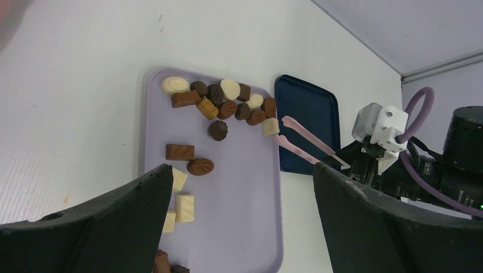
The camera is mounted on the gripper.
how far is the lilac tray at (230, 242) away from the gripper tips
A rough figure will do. 0.25 m.
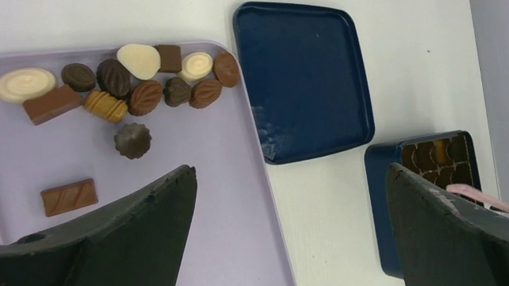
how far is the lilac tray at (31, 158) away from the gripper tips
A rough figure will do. 0.22 m.
